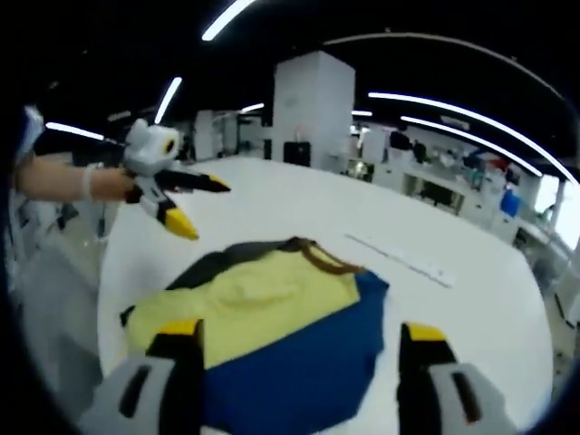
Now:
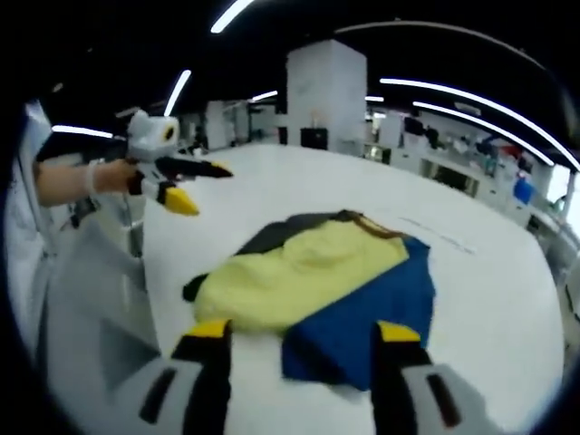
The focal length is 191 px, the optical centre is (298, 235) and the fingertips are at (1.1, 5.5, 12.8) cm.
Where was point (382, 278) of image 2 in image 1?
[323, 324]
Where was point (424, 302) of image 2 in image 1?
[364, 360]
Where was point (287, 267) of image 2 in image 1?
[209, 307]
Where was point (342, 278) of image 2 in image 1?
[271, 322]
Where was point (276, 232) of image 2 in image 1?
[210, 265]
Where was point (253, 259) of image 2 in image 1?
[175, 296]
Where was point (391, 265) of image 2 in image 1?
[338, 307]
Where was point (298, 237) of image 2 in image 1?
[231, 272]
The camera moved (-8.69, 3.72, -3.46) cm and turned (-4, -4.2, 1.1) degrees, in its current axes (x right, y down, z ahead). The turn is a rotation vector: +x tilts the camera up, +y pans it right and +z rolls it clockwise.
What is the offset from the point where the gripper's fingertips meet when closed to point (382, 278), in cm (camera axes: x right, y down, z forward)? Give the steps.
Same point in image 1: (323, 324)
Lens distortion: too large to triangulate
Depth ≈ 25.1 cm
Right of the camera ≈ 12.2 cm
Down from the camera ≈ 6.3 cm
Offset = (right, down, depth) − fingertips = (12.2, 6.3, 25.1) − (1.1, 5.5, 12.8) = (11.1, 0.8, 12.3) cm
Would closing now pinch that exact spot? no
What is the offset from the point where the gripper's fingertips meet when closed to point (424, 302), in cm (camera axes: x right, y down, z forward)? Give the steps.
Same point in image 1: (364, 360)
Lens distortion: too large to triangulate
Depth ≈ 21.6 cm
Right of the camera ≈ 17.9 cm
Down from the camera ≈ 9.5 cm
Offset = (right, down, depth) − fingertips = (17.9, 9.5, 21.6) − (1.1, 5.5, 12.8) = (16.8, 4.0, 8.8) cm
Would closing now pinch that exact spot? no
